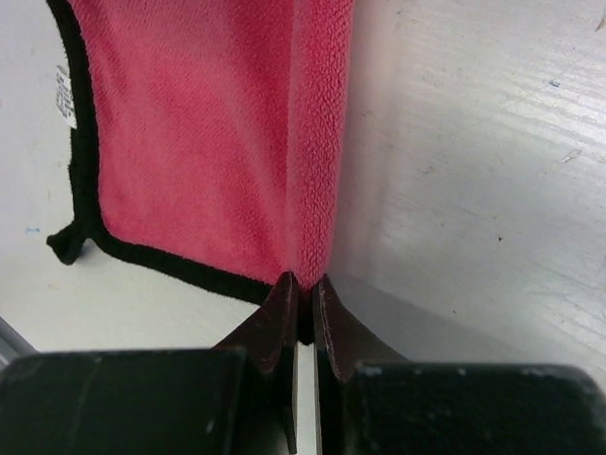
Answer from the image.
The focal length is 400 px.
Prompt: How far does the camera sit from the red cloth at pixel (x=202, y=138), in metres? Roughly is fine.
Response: 0.17 m.

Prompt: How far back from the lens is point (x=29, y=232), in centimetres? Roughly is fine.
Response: 25 cm.

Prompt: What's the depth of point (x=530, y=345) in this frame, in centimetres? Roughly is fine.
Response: 13 cm.

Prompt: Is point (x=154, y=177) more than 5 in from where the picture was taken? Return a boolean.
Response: True

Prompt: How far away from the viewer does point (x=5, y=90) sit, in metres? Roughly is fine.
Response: 0.24 m.

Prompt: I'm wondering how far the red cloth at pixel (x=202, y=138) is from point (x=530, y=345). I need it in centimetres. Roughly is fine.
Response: 15 cm.

